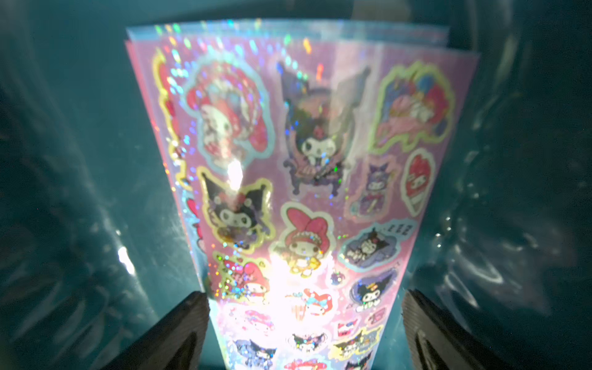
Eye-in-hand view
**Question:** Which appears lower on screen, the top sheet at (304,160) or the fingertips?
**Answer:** The fingertips are lower in the camera image.

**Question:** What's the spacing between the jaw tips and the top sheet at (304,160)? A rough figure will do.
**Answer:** Around 0.07 m to the top sheet at (304,160).

